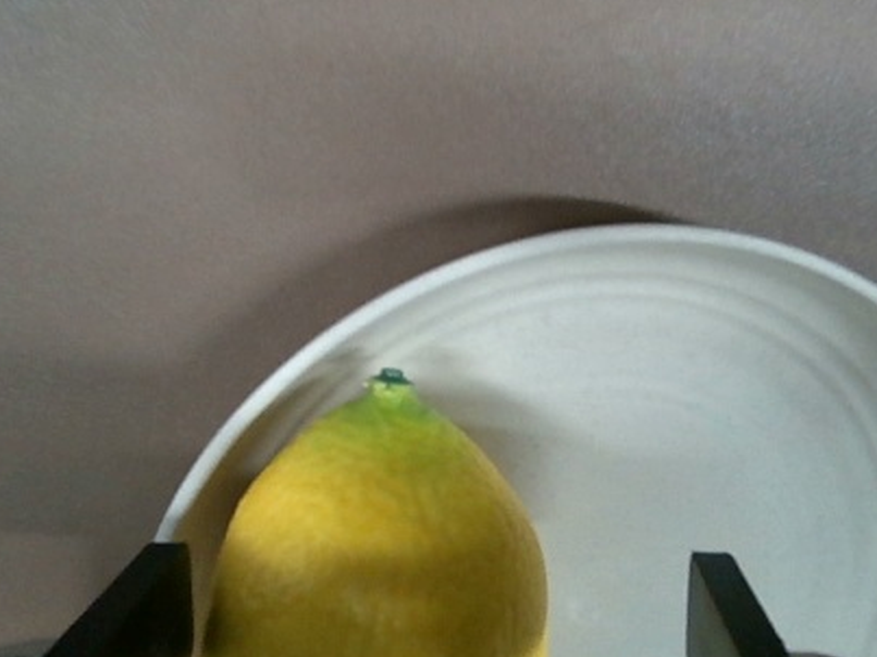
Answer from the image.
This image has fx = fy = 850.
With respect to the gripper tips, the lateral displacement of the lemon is 0.3 inches left.
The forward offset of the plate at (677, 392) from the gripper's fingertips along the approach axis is 1.0 inches.
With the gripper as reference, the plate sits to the right.
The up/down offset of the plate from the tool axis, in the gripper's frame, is 1.3 inches up.
